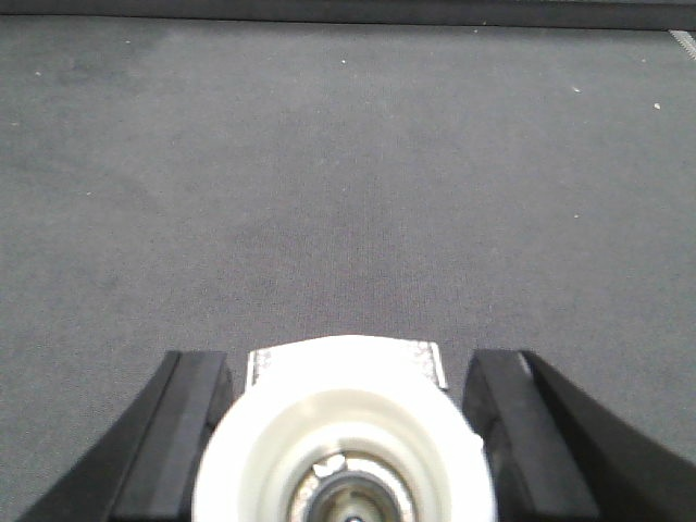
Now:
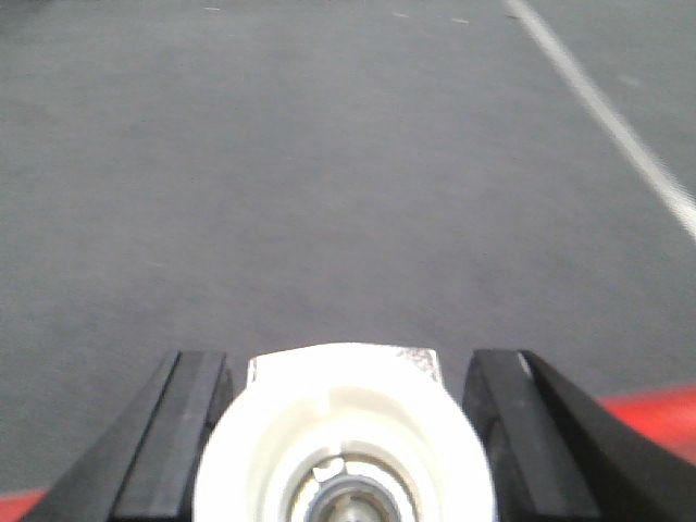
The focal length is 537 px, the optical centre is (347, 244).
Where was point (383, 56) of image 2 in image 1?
[518, 131]
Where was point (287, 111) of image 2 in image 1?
[402, 200]
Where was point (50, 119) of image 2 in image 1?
[128, 182]
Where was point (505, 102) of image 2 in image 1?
[679, 215]
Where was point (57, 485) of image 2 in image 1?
on the gripper
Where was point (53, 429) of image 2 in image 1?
out of view
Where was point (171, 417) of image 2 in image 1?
moved
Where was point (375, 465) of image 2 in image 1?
moved
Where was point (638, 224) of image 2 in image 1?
out of view
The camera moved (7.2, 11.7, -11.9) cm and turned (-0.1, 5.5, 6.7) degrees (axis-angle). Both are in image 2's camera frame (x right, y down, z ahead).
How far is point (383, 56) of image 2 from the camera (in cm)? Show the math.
Same point in image 1: (518, 131)
Lens distortion: small
Corrected for the turn = (518, 131) rotated by (0.1, -5.5, -6.7) degrees = (449, 117)
Shift in x = 449 - 383 = 66 px
Pixels from centre = 449 - 347 = 102 px
Depth = (focal length * move right - pixels from centre * move ahead) / shift = (537 * 7.2 - 102 * (-11.9)) / 66 = (3866.4 - (-1213.8)) / 66 = 5080.2 / 66 = 77.0 cm
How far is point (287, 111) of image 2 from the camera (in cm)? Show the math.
Same point in image 1: (402, 200)
Lens distortion: small
Corrected for the turn = (402, 200) rotated by (0.1, -5.5, -6.7) degrees = (345, 196)
Shift in y = 196 - 111 = 85 px
Pixels from centre = 196 - 244 = -48 px
Depth = (focal length * move down - pixels from centre * move ahead) / shift = (537 * 11.7 - (-48) * (-11.9)) / 85 = (6282.9 - 571.2) / 85 = 5711.7 / 85 = 67.2 cm
